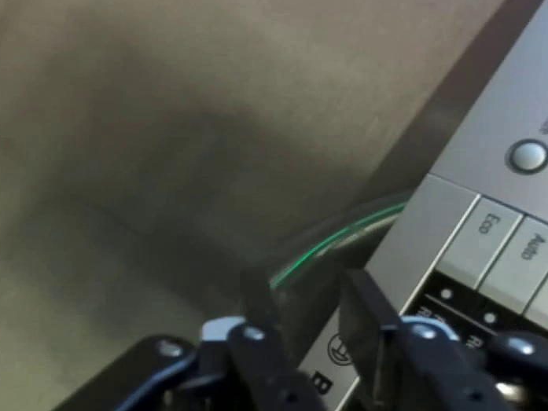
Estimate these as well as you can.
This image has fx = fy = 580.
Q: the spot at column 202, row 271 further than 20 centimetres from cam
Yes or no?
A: yes
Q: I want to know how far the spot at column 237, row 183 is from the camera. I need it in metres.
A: Looks like 0.278 metres.
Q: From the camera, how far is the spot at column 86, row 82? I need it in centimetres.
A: Close to 36.3 centimetres.
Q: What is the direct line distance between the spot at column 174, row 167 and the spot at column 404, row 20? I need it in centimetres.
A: Roughly 13.0 centimetres.
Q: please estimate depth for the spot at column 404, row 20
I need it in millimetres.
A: Roughly 275 millimetres from the viewpoint.
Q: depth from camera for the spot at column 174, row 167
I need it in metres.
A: The spot at column 174, row 167 sits about 0.299 metres away.
